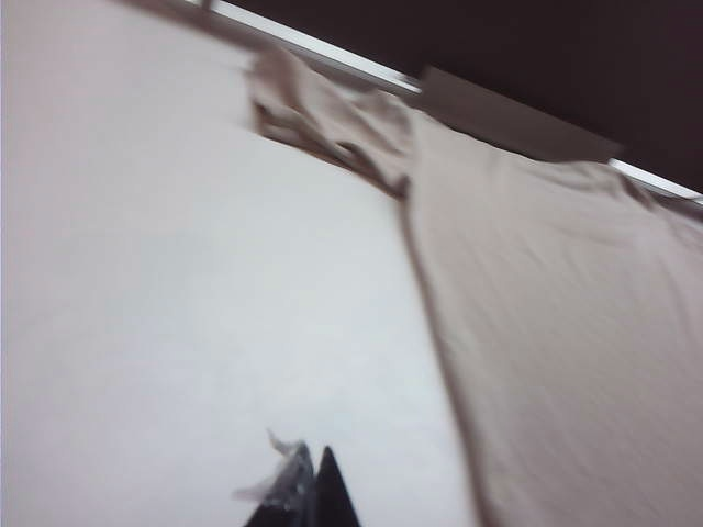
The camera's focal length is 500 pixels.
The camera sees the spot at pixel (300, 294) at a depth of 0.319 metres.
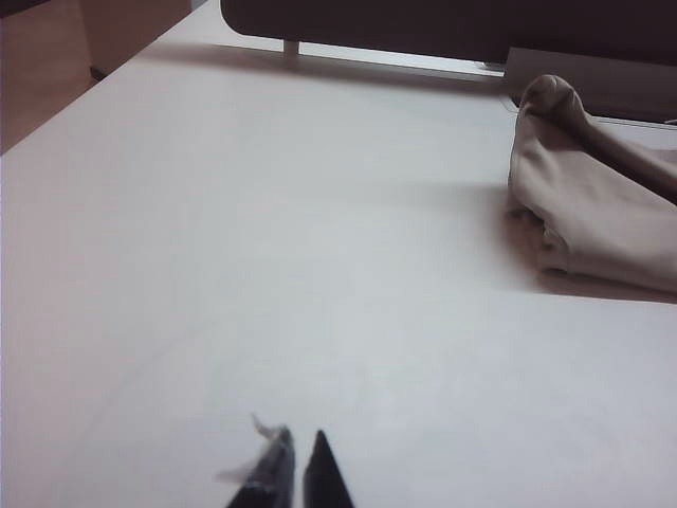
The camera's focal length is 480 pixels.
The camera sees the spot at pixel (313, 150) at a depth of 0.476 metres.
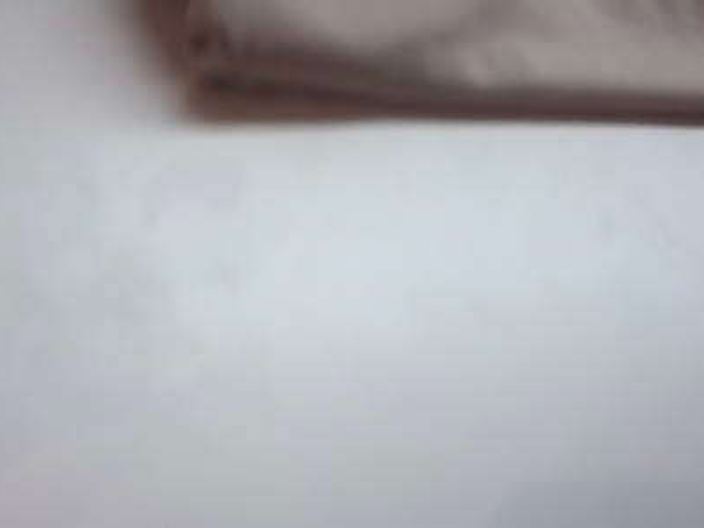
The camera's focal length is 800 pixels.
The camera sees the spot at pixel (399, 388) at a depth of 0.258 metres.
